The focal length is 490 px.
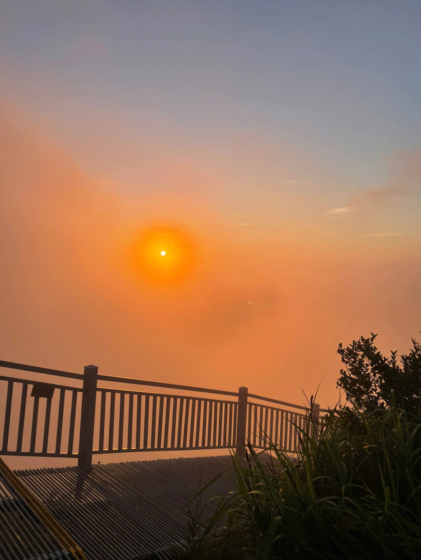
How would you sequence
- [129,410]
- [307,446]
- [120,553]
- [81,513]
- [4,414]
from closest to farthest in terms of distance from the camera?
[307,446]
[120,553]
[81,513]
[4,414]
[129,410]

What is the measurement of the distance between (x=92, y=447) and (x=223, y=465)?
7.55ft

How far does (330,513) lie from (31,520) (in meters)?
2.39

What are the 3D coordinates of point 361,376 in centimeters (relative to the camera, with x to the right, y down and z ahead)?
(154, 99, 499)

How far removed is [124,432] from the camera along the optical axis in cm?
734

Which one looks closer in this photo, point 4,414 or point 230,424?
point 4,414

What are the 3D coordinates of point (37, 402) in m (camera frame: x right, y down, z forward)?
(-2.24, 1.59, 6.30)

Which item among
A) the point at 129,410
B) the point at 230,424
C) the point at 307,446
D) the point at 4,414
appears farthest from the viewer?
the point at 230,424

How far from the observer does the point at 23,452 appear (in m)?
6.17

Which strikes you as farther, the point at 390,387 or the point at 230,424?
the point at 230,424

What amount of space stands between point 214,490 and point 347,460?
10.7ft

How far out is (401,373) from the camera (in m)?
4.79

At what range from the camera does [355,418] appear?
4770 millimetres

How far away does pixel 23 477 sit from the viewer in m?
5.35

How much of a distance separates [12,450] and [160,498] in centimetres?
200

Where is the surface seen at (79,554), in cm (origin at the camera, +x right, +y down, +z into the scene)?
(-91, 191, 339)

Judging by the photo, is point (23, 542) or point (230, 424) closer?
point (23, 542)

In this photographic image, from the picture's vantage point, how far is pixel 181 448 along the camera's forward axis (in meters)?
8.38

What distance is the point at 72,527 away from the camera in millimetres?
4169

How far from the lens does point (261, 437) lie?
271 centimetres

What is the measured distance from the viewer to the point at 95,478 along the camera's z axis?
5918mm

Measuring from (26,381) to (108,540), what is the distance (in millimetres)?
2984

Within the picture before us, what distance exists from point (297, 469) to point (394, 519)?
2.85 feet
